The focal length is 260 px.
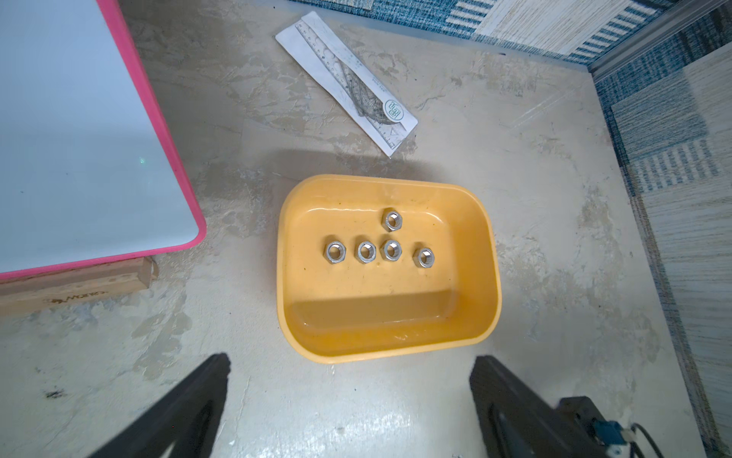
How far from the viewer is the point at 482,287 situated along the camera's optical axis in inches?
12.39

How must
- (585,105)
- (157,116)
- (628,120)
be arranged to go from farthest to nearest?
(628,120)
(585,105)
(157,116)

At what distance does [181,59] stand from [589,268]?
0.660m

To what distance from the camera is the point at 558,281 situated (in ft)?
1.323

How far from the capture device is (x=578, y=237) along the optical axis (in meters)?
0.437

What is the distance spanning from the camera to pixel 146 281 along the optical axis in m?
0.208

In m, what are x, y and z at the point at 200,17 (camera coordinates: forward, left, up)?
(0.312, 0.190, 0.235)

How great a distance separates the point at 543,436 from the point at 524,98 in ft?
1.805

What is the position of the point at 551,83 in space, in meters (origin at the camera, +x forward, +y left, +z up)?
(0.501, -0.382, 0.257)

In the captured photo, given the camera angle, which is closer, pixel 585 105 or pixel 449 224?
pixel 449 224

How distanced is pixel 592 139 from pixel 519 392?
2.100 ft

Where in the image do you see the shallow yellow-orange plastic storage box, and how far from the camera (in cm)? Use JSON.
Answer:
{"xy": [377, 313], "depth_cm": 30.1}

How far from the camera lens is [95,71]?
0.115 m

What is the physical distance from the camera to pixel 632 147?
56.4 cm

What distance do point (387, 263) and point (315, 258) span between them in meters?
0.090

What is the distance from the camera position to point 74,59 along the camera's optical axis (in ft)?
0.359

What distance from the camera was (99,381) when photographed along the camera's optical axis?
0.221 m

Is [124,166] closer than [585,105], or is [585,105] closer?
[124,166]
